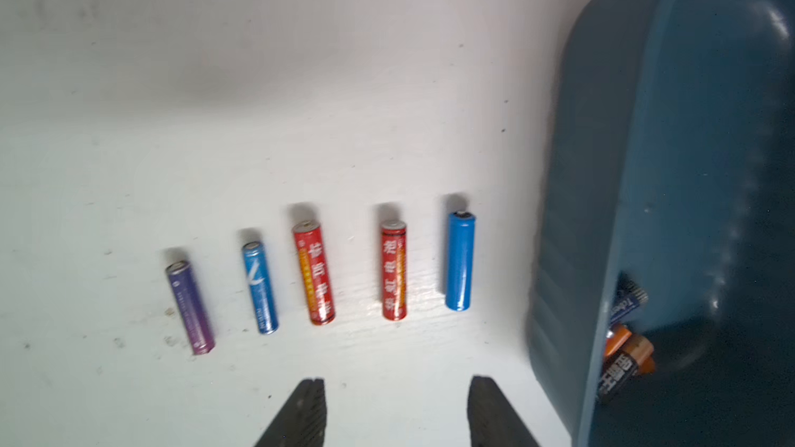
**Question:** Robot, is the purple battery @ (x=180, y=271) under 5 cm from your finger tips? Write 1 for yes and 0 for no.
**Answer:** 0

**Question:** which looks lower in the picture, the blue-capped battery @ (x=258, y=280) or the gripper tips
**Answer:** The gripper tips

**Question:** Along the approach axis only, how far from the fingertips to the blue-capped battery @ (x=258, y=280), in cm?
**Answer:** 6.9 cm

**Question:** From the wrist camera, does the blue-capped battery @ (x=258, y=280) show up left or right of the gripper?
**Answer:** Left

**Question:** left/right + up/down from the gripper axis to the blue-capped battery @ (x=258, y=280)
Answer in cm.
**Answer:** Left by 6.7 cm, down by 2.1 cm

